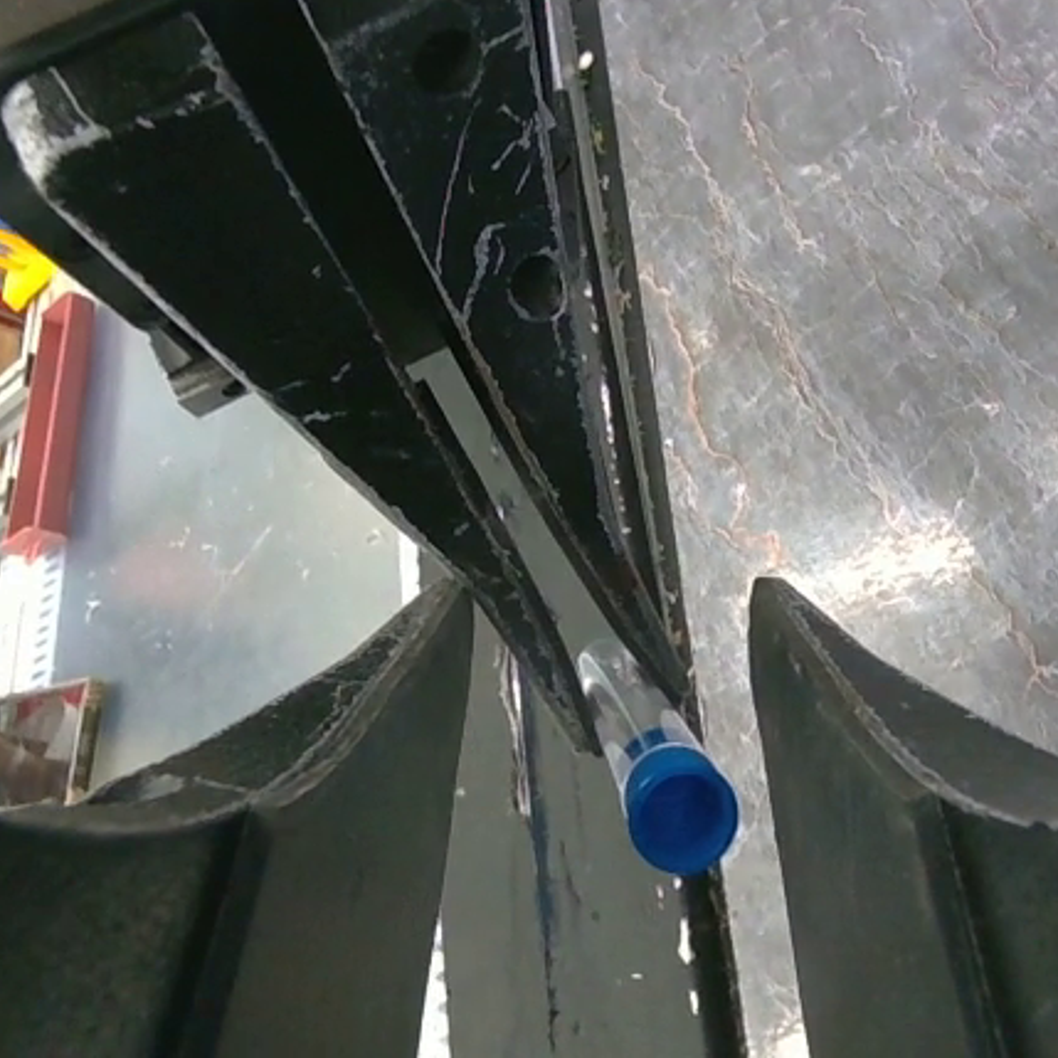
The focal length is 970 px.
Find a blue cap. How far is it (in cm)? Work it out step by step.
Position in the image: (681, 805)
Endpoints: (681, 746), (681, 874)
Apparent span = 874 - 746 = 128 px
True span: about 1.5 cm
Distance from the camera = focal length * true span / apparent span = 970 * 1.5 / 128 = 11.4 cm
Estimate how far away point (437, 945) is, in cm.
37.5
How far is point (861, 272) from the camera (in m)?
0.351
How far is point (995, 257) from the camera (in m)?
0.322
